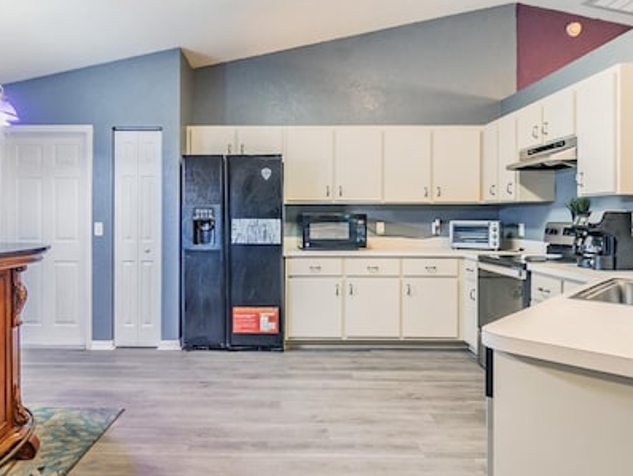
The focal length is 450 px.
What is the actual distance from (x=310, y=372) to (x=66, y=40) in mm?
3355

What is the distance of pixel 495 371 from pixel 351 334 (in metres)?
3.05

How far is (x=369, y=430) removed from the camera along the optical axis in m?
2.66

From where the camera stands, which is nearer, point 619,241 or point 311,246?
point 619,241

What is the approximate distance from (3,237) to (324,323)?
10.5 ft

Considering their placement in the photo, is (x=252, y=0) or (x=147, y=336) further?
(x=147, y=336)

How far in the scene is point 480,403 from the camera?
311cm

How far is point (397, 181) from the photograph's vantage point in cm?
457

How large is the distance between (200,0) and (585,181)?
10.1 feet

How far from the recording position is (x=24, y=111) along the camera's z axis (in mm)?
4074

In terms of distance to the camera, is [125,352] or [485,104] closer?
[125,352]

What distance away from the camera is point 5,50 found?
3.43 metres

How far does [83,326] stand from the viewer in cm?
418

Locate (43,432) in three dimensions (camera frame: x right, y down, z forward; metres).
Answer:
(-1.57, 1.11, 2.48)

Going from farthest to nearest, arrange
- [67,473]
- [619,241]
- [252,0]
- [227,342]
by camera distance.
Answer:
1. [227,342]
2. [252,0]
3. [619,241]
4. [67,473]

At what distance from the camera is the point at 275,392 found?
10.5 feet

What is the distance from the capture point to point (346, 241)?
452 centimetres

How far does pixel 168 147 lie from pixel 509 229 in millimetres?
3499

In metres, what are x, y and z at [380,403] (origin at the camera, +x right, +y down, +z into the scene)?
(0.41, 1.10, 3.06)

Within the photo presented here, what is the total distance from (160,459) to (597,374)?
6.67ft

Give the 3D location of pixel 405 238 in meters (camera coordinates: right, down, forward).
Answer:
(0.93, 0.00, 4.83)

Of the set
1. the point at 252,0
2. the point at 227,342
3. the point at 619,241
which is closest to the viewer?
the point at 619,241

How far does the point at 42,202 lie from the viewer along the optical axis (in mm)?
4162
